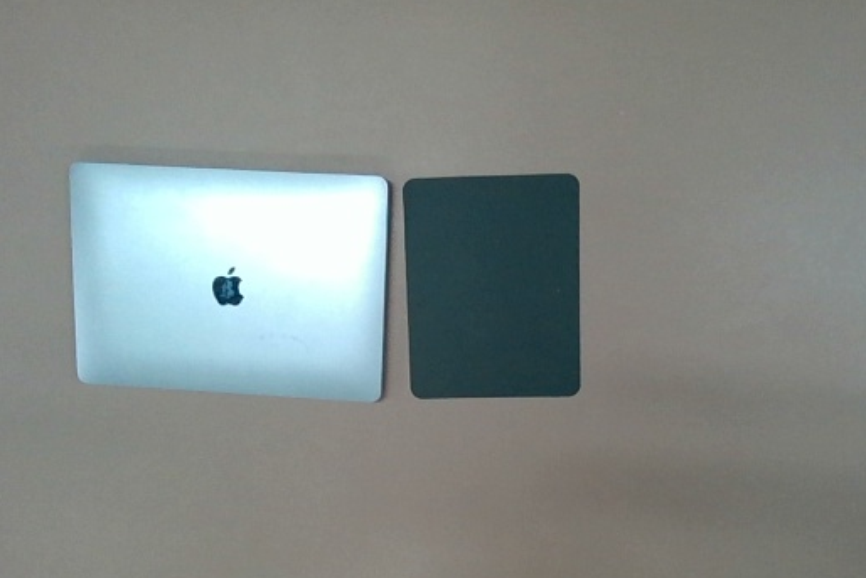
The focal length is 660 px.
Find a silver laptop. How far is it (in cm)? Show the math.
Pixel: (224, 278)
Edge pixels: (74, 274), (384, 289)
Apparent span = sqrt((384 - 74)**2 + (289 - 274)**2) = 310 px
Actual span ~ 30.2 cm
Distance from the camera = focal length * actual span / apparent span = 660 * 30.2 / 310 = 64.3 cm
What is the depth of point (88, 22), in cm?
59.7
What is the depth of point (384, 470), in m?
0.650
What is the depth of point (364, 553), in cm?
66.4
